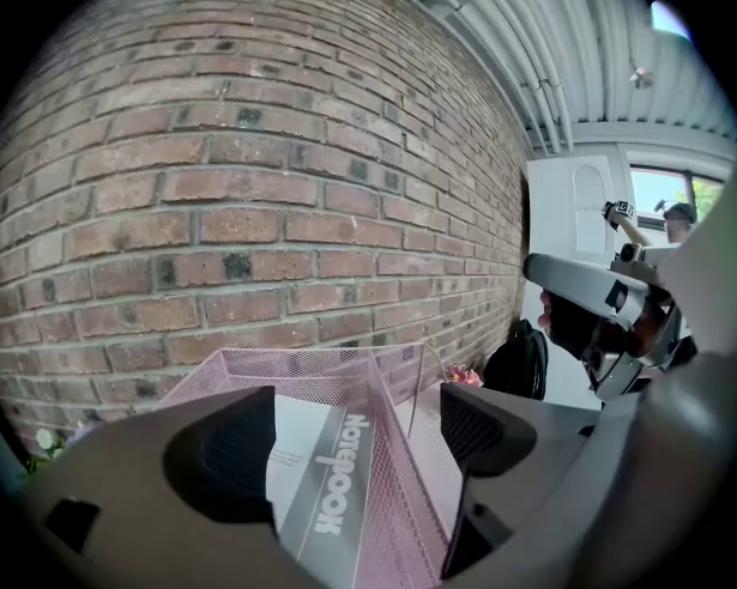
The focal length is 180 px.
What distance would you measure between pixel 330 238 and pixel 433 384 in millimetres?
573

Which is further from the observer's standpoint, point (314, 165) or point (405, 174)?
point (405, 174)

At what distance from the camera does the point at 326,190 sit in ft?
0.904

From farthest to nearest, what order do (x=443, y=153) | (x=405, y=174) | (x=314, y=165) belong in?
(x=443, y=153), (x=405, y=174), (x=314, y=165)

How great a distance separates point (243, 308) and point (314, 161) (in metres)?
0.258

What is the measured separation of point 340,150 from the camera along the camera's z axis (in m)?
0.272

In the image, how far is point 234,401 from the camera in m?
0.070

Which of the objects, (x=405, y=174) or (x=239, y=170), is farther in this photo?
(x=405, y=174)

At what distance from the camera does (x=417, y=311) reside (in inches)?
18.14

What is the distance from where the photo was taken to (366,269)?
34.9 centimetres

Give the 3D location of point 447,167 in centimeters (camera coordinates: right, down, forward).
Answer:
(22.7, -37.0, 43.8)

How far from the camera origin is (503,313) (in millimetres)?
953

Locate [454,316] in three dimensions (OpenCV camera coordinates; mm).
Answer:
(295, 75, 582)

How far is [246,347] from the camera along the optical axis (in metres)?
0.247

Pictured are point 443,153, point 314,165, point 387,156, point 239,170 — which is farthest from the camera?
point 443,153

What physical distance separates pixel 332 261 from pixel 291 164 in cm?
17.2

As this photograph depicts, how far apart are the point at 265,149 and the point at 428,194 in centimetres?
36.7

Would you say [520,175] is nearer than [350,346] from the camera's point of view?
No

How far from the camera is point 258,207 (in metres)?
0.224

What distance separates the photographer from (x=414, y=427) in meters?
0.400

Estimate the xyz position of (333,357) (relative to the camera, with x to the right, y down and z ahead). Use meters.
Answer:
(-0.054, 0.098, 0.270)

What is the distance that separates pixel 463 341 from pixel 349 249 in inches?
23.60

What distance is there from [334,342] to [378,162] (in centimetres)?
36.9
